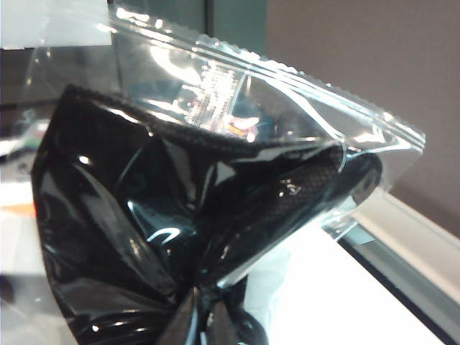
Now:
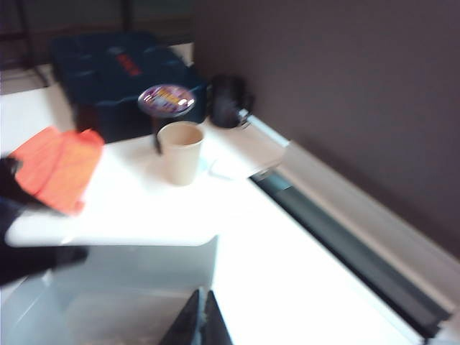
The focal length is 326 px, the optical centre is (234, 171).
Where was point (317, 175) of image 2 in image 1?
[404, 223]
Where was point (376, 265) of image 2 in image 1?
out of view
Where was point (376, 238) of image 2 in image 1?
out of view
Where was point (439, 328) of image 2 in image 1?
out of view
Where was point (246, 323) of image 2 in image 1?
out of view
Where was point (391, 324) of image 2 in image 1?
out of view
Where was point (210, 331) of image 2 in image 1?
on the gripper
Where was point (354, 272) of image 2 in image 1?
out of view
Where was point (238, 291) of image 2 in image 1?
out of view
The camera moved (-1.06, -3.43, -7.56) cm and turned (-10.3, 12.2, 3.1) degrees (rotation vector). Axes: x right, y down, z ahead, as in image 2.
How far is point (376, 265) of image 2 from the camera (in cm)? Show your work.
Same point in image 1: out of view, so can't triangulate
Depth by eye ≈ 49.6 cm
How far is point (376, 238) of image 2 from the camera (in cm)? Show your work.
Same point in image 1: out of view, so can't triangulate
Depth by eye ≈ 53.4 cm
